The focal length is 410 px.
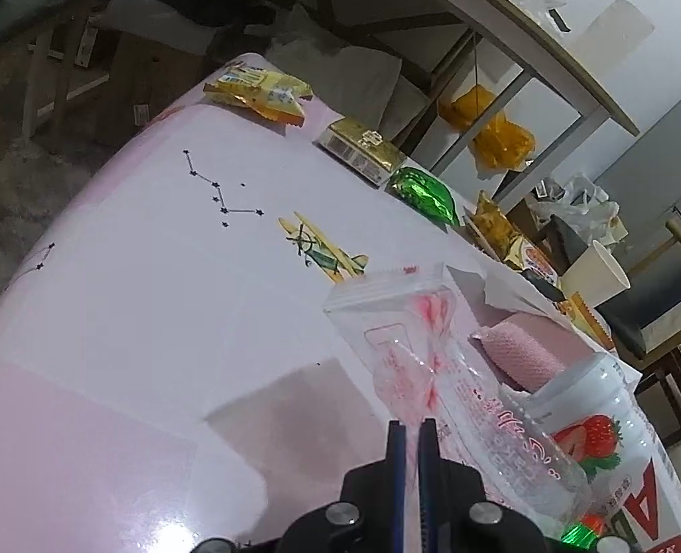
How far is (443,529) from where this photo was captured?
70 millimetres

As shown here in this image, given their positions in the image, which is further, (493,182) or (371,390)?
(493,182)

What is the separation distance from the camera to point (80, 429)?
0.390ft

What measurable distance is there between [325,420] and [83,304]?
0.400 feet

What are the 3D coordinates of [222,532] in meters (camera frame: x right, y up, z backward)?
(-0.046, -0.088, -0.121)

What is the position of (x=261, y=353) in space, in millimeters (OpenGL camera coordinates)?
(-37, -35, -185)

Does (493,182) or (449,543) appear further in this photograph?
(493,182)

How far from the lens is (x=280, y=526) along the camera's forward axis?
133 millimetres

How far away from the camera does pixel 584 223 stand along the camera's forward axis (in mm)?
1234

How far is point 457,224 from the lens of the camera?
0.388 meters

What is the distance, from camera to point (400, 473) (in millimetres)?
88

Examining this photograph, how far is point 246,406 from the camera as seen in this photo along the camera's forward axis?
0.534 ft

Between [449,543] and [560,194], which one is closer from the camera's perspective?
[449,543]

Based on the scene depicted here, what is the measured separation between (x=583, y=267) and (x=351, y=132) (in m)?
0.302

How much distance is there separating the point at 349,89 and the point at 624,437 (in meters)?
1.119

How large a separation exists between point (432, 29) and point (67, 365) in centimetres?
153.1

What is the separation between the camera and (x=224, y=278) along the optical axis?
8.03 inches

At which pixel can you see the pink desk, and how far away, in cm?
[138, 322], 16.2 cm
